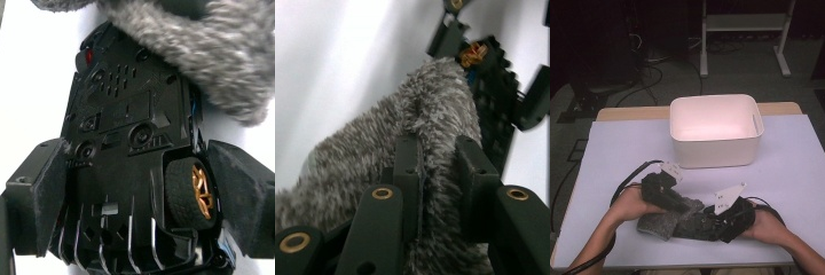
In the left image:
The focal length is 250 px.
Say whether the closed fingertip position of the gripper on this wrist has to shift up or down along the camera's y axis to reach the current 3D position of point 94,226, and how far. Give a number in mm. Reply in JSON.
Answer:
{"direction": "down", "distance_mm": 19}

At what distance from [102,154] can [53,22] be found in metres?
0.148

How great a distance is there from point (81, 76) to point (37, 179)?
0.075 m

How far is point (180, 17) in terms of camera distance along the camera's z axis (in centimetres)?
10.0

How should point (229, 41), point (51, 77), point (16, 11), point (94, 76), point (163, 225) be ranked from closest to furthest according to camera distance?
1. point (163, 225)
2. point (229, 41)
3. point (94, 76)
4. point (51, 77)
5. point (16, 11)

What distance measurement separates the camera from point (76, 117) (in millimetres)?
109

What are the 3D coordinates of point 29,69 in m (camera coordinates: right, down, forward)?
(-0.075, -0.047, 0.165)

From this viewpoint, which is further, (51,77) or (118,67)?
(51,77)

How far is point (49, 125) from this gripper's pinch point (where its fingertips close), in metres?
0.062

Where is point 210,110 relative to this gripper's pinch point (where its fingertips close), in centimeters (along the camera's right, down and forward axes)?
(4.8, -2.5, 4.7)

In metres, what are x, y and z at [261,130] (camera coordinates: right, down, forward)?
(0.073, -0.004, 0.156)

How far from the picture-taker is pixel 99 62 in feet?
0.383

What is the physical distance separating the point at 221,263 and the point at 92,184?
0.147 ft

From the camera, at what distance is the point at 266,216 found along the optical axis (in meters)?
0.066

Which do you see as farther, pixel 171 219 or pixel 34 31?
pixel 34 31

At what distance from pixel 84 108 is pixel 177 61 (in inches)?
1.70

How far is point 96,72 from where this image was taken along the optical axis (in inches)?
4.51

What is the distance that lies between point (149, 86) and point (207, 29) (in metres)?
0.031

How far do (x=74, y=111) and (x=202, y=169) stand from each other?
0.211ft

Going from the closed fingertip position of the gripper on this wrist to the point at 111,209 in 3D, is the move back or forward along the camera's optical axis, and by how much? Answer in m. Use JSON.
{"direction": "back", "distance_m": 0.037}

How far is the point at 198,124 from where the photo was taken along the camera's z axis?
86 millimetres

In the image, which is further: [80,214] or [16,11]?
[16,11]

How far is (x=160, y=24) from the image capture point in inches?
4.05

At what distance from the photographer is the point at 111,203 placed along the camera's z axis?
7.7 centimetres

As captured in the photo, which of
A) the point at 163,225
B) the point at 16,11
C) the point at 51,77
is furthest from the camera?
the point at 16,11

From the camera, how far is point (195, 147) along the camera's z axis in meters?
0.079

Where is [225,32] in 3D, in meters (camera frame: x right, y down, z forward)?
(0.032, -0.038, 0.094)
